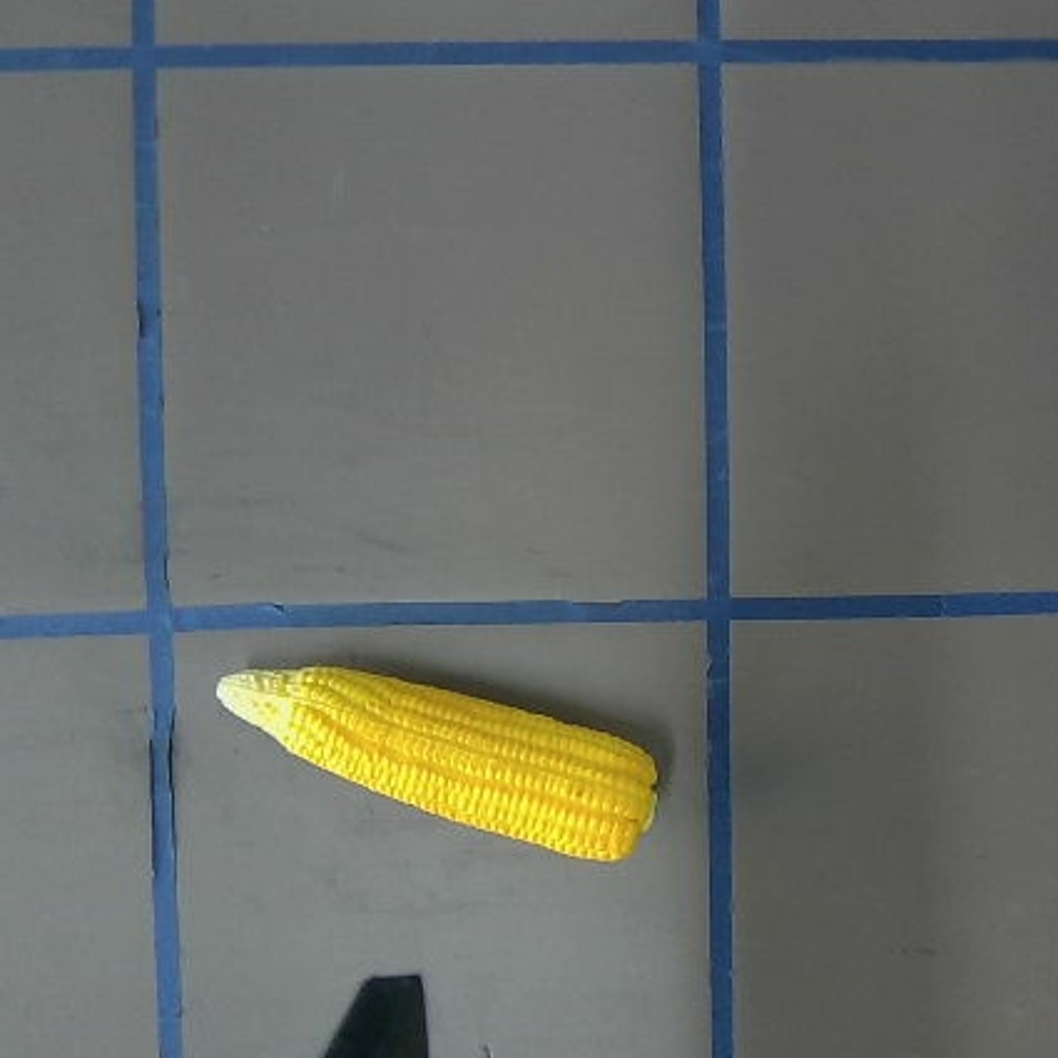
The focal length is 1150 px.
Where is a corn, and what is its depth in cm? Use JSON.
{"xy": [568, 790], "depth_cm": 45.2}
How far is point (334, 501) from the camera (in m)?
0.49
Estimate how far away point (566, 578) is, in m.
0.50
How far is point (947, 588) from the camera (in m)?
0.50
